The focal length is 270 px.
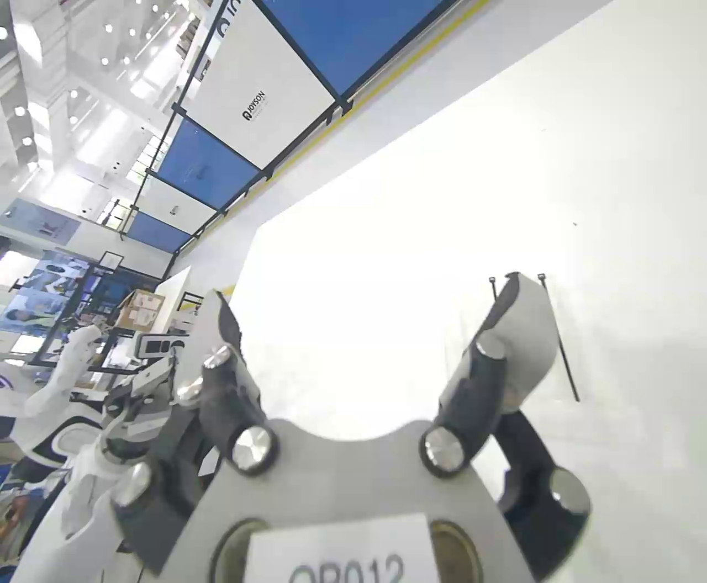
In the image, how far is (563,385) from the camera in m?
0.20

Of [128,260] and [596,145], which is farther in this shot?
[128,260]

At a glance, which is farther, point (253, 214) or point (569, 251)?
point (253, 214)

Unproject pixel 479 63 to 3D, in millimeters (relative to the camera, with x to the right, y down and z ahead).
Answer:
(678, -1201, 1393)

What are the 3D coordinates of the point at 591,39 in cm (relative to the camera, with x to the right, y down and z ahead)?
(27.6, -28.2, 29.3)

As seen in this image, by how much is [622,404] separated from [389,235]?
1.015ft

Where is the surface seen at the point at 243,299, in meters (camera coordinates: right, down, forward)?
(-0.320, 0.060, 0.695)

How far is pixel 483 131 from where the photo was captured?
35.2 cm

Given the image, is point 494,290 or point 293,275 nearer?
point 494,290

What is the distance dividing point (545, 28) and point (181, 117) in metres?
3.10

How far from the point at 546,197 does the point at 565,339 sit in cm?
14.8

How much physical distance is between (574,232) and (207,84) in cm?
312.8

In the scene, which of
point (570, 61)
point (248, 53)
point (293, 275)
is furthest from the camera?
point (248, 53)

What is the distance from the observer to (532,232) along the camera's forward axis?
257 millimetres

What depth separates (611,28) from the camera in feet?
0.92

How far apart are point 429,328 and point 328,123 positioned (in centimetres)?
272.6

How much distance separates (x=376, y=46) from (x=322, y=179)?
42.67 inches

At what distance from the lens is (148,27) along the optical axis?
475.6cm

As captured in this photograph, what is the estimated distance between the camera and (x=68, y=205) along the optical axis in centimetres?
471.2

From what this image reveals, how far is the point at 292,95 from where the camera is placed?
2322 millimetres

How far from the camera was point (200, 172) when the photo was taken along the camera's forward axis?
127.53 inches

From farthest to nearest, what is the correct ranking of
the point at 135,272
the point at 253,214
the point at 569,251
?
the point at 135,272 > the point at 253,214 > the point at 569,251

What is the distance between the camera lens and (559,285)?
22.3 cm
